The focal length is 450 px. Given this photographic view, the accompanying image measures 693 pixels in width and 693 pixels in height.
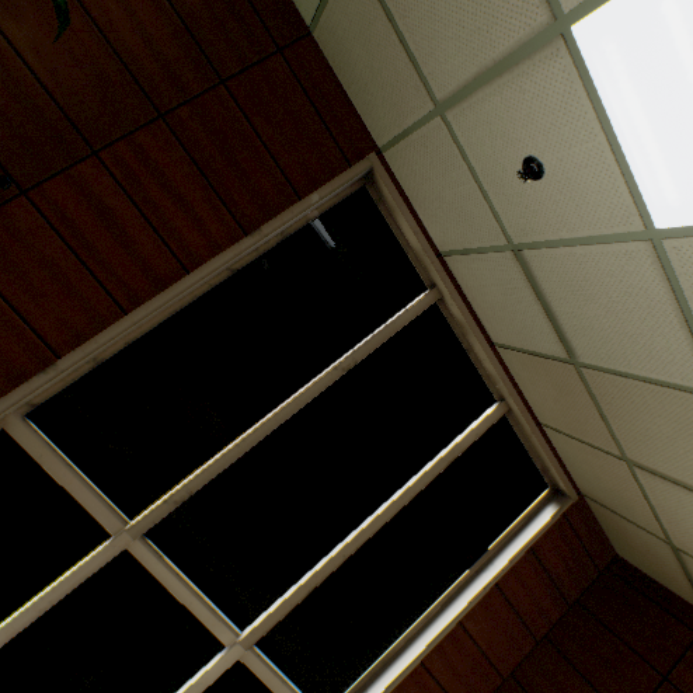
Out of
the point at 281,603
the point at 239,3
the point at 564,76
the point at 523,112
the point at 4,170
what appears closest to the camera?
the point at 564,76

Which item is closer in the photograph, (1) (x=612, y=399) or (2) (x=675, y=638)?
(1) (x=612, y=399)

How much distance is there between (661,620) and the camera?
433 centimetres

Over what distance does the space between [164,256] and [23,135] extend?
109cm

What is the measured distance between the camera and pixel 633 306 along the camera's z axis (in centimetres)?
237

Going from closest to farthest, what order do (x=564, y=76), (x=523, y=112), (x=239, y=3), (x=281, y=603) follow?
(x=564, y=76) → (x=523, y=112) → (x=239, y=3) → (x=281, y=603)

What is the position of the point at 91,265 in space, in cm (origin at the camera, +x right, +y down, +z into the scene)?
(-171, -56, 310)

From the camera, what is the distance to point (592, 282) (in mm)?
2508

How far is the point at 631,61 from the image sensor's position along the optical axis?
1.55 metres

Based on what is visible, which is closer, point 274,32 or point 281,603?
point 274,32

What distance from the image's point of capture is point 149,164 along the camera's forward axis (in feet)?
10.2

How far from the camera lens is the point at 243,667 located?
4.08m

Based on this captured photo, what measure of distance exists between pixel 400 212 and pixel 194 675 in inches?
164

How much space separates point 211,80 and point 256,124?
406mm

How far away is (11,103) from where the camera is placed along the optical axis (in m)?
2.82

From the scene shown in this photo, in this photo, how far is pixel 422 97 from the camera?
2669 millimetres

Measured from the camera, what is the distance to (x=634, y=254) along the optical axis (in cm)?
213

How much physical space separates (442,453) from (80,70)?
4131mm

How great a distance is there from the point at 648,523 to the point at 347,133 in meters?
4.20

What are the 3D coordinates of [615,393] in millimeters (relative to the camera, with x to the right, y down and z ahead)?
(1867, 313, 3046)

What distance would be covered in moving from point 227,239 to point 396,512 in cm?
283

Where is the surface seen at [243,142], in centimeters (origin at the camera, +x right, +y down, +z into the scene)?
(-75, -152, 325)
